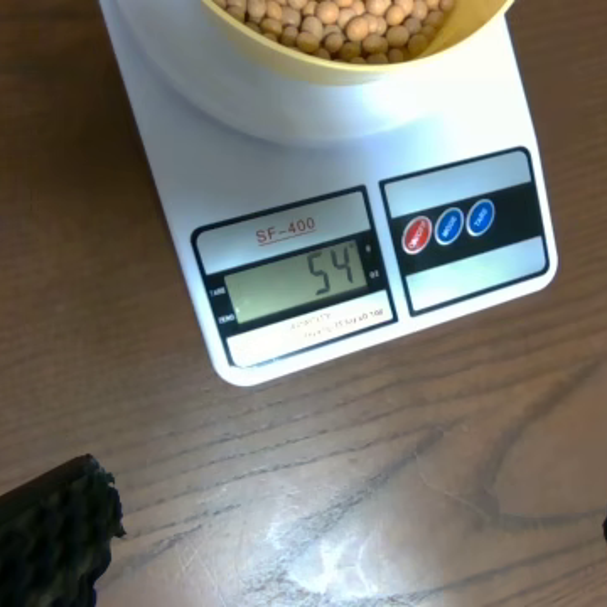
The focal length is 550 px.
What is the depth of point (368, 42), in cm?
18.0
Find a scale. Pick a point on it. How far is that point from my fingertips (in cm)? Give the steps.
Where the fingertips would meet: pixel (361, 498), depth ≈ 9.5 cm
Scale: pixel (353, 194), depth ≈ 20.9 cm
Forward = object depth - fingertip depth = 20.9 - 9.5 = 11.4 cm
Right of the fingertips ≈ -0.4 cm
Down from the fingertips ≈ -7.5 cm
Straight-line distance = sqrt(forward^2 + right^2 + down^2) = sqrt(11.4^2 + (-0.4)^2 + (-7.5)^2) = 13.7 cm
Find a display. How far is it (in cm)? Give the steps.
Pixel: (319, 275)
Edge pixels: (231, 300), (359, 263)
Apparent size = sqrt((359 - 231)^2 + (300 - 263)^2) = 133 px
Physical size ≈ 5.0 cm
Distance from the camera = focal length * physical size / apparent size = 550 * 5.0 / 133 = 20.7 cm
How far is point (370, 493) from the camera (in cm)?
23.5
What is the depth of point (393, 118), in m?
0.206
